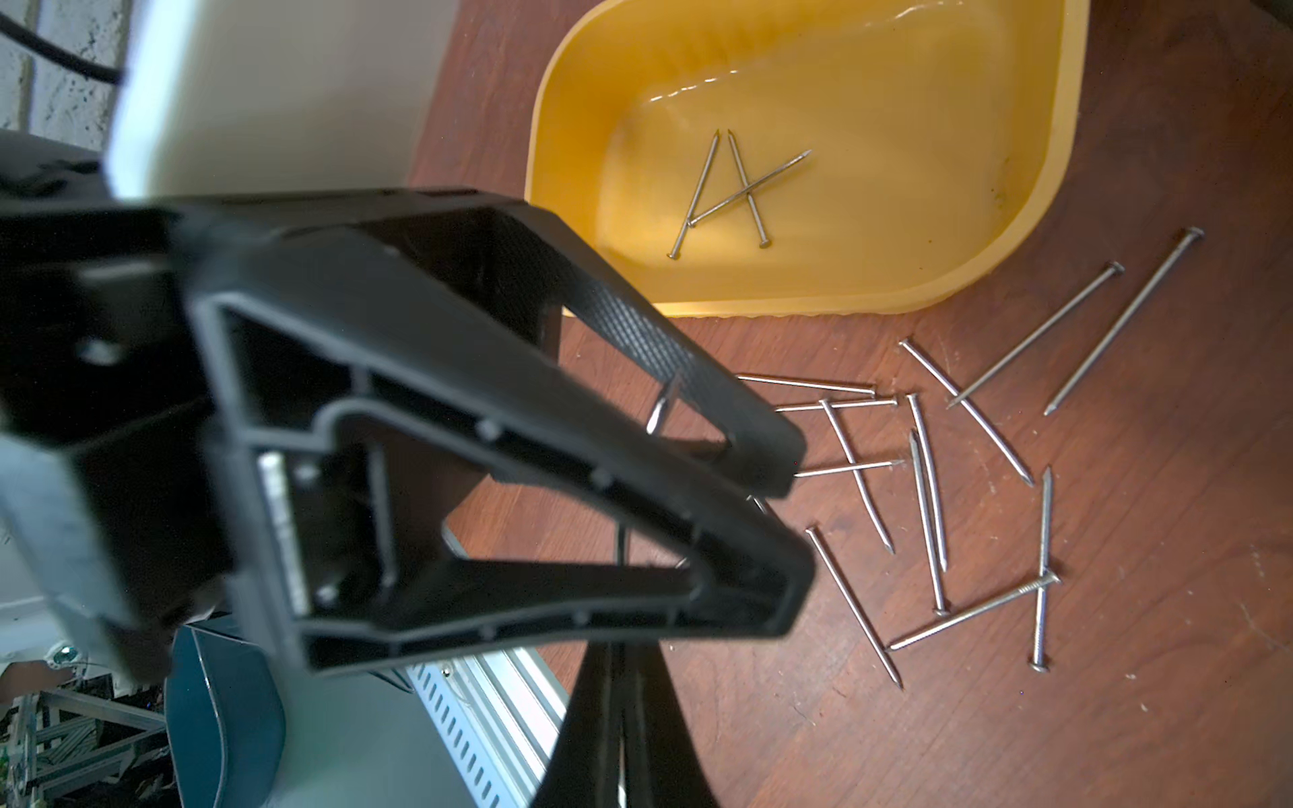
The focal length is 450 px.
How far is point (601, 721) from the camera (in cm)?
6.9
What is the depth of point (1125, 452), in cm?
16.8
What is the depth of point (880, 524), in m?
0.209
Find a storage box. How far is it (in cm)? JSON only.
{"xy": [825, 304], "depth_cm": 17.0}
